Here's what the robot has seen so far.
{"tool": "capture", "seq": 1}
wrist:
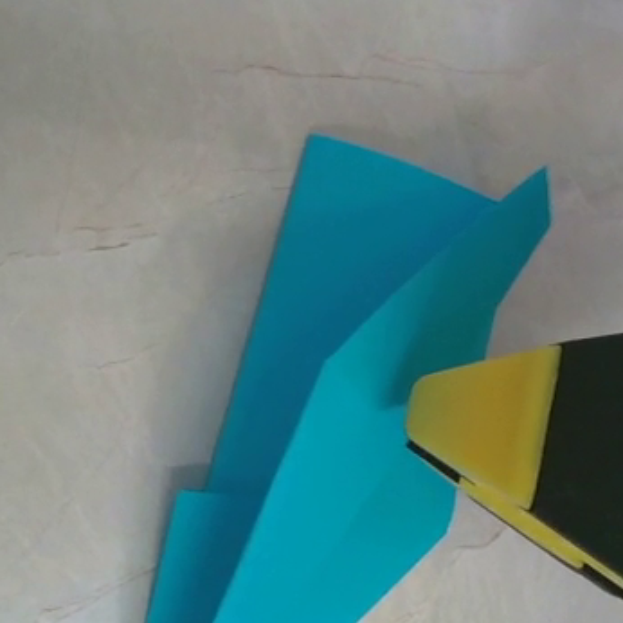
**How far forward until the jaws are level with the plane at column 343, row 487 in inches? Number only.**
3.5

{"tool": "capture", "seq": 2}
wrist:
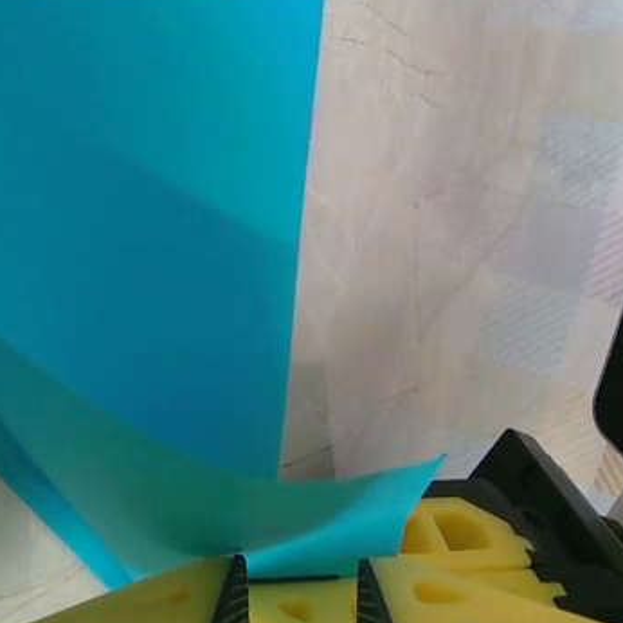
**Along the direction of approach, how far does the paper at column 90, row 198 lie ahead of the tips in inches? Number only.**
0.8

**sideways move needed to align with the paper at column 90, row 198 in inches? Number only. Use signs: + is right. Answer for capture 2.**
-1.0

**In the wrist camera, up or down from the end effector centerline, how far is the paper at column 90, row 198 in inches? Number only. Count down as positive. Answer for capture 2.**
-1.9

